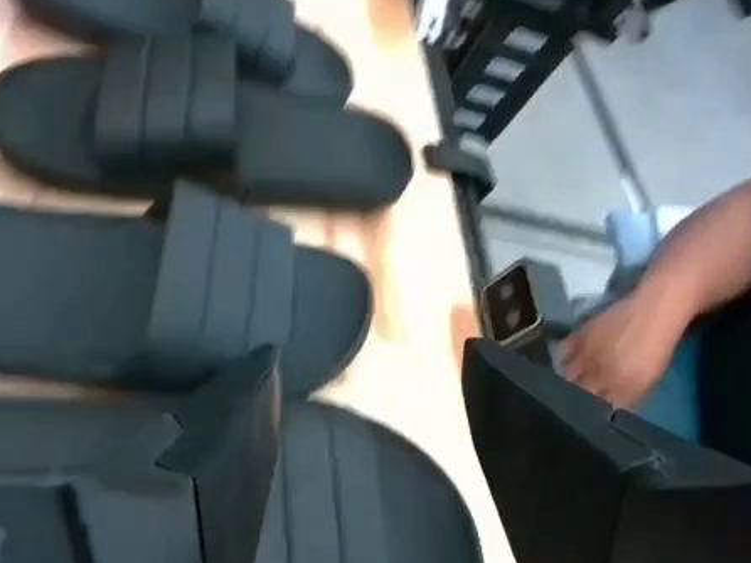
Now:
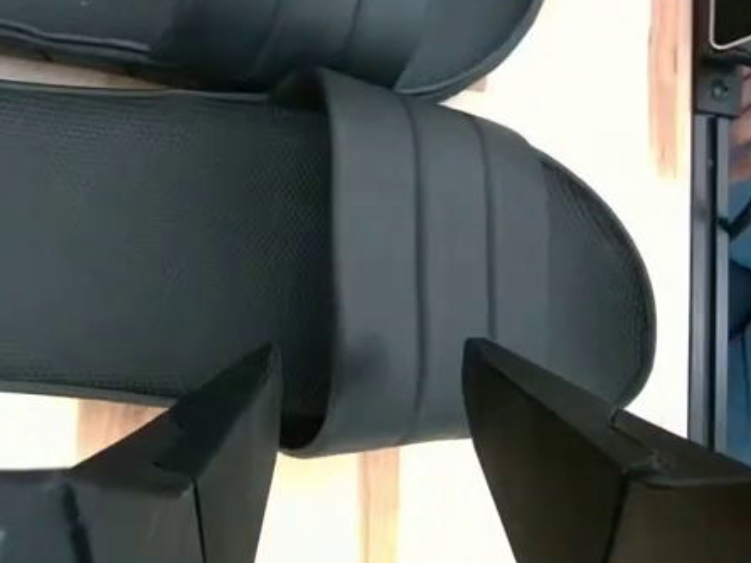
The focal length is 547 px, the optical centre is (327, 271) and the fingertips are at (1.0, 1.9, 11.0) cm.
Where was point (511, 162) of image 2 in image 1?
[348, 429]
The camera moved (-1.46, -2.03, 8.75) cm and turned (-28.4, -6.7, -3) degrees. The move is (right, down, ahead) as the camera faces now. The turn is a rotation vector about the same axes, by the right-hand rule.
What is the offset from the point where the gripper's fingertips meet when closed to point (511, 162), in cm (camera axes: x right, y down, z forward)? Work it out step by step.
In image 1: (348, 429)
Lens distortion: small
Without the rotation = (348, 429) rotated by (28.4, 6.7, 3) degrees = (412, 154)
Disparity in x = 412 - 511 = -99 px
Pixels from centre = 412 - 327 = 85 px
Depth = (focal length * move right - pixels from centre * move ahead) / disparity = (547 * (-1.46) - 85 * 8.75) / (-99) = (-798.62 - 743.75) / (-99) = -1542.37 / (-99) = 15.6 cm
Right of the camera = (x - centre x) * depth / focal length = (511 - 327) * 15.6 / 547 = 5.2 cm
Down from the camera = (y - centre y) * depth / focal length = (162 - 271) * 15.6 / 547 = -3.1 cm
Offset = (right, down, depth) - fingertips = (5.2, -3.1, 15.6) - (1.0, 1.9, 11.0) = (4.2, -5.0, 4.6) cm
Is that point where the fingertips would close? no
